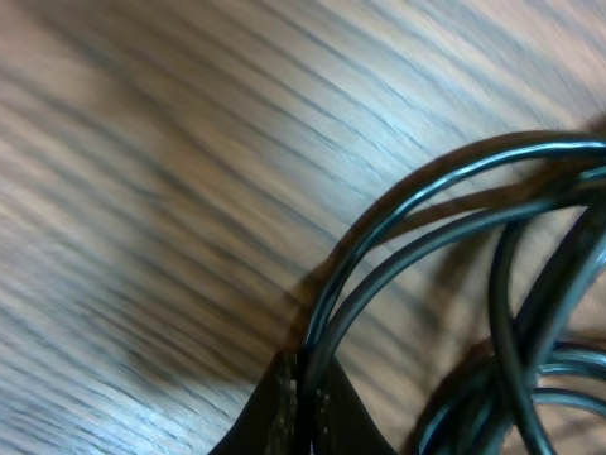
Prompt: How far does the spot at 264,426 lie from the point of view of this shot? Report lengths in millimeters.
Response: approx. 61 millimeters

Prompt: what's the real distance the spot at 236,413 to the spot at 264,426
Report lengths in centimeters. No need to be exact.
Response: approx. 4 centimeters

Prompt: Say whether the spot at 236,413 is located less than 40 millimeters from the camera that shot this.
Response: nope

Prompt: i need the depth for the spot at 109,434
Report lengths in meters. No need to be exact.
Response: approx. 0.10 meters

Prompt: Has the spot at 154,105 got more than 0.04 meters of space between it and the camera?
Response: yep

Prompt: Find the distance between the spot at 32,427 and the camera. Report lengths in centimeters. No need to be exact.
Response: approx. 9 centimeters

